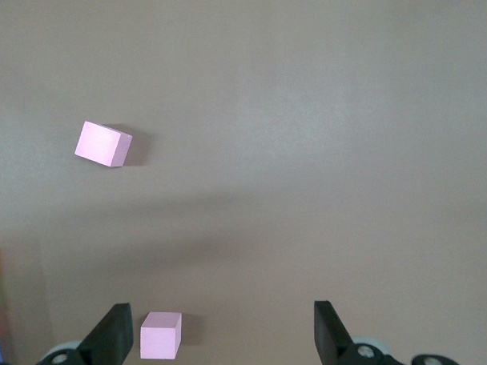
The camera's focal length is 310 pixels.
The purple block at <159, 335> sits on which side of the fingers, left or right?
left
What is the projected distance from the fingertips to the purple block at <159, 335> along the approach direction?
35.8 centimeters
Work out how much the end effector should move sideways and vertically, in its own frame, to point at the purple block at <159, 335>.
13.6 centimeters to the left, 23.5 centimeters down
